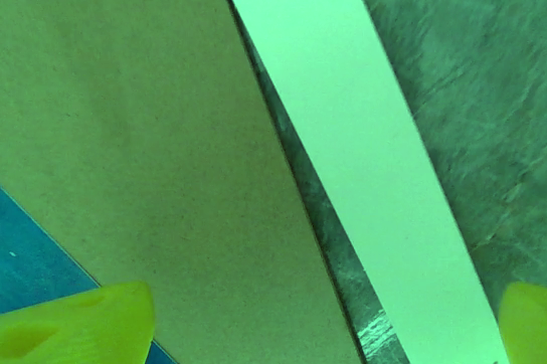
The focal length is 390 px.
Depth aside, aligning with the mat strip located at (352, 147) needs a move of 0.01 meters right and 0.03 meters up.
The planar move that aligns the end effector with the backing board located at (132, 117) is 0.05 meters left and 0.04 meters up.
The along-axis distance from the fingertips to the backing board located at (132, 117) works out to 0.02 meters.
